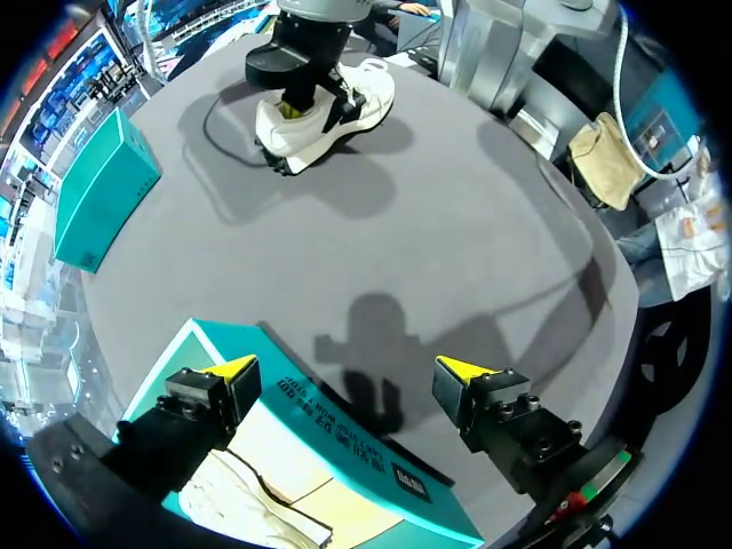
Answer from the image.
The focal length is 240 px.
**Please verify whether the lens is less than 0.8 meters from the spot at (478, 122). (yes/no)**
yes

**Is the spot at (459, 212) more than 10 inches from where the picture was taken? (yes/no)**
yes

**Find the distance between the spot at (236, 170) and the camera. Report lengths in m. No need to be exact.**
Looks like 0.35 meters.

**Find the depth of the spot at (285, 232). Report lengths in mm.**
About 324 millimeters.

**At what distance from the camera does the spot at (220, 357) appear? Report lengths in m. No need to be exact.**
I'd say 0.15 meters.

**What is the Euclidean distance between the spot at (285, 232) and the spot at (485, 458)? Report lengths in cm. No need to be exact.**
About 45 centimeters apart.

